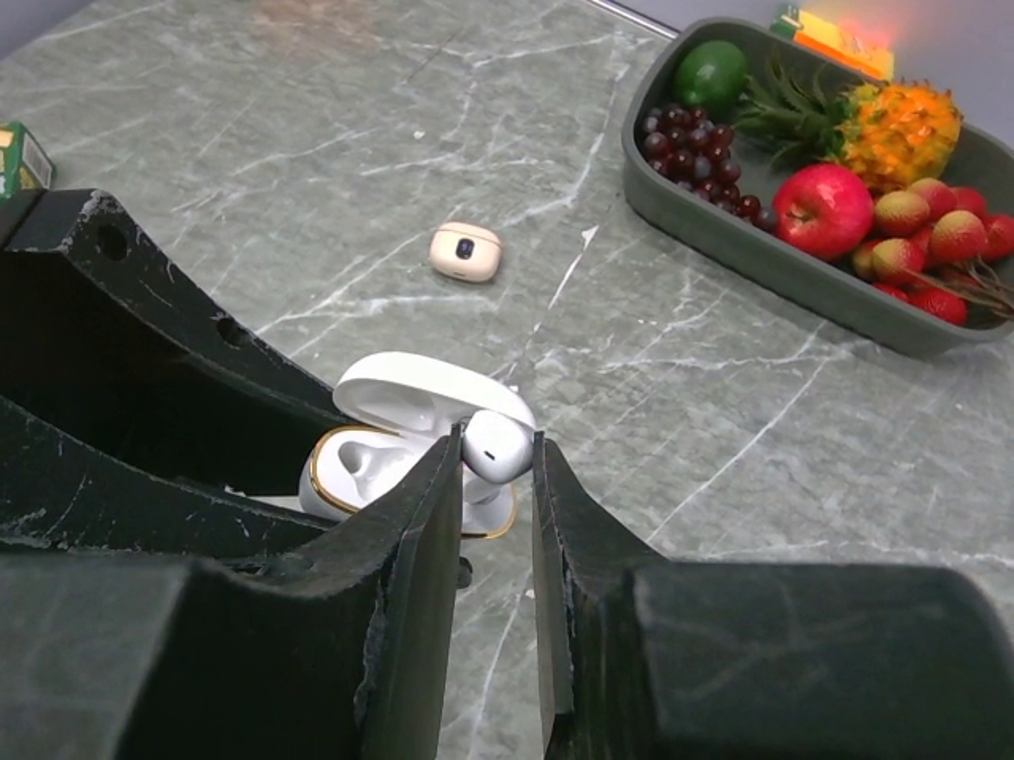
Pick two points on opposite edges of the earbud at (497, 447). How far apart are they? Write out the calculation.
Actual size ≈ 1.5 cm
Edge pixels: (486, 479), (508, 417)
Apparent size = √((508 - 486)² + (479 - 417)²) = 66 px
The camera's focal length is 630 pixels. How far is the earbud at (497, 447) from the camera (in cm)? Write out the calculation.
Depth = focal length · actual size / apparent size = 630 · 1.5 / 66 = 14.3 cm
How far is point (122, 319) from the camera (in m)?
0.129
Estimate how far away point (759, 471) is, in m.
0.453
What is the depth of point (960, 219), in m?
0.479
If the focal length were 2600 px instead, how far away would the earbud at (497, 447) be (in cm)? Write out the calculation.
Depth = focal length · actual size / apparent size = 2600 · 1.5 / 66 = 59.1 cm
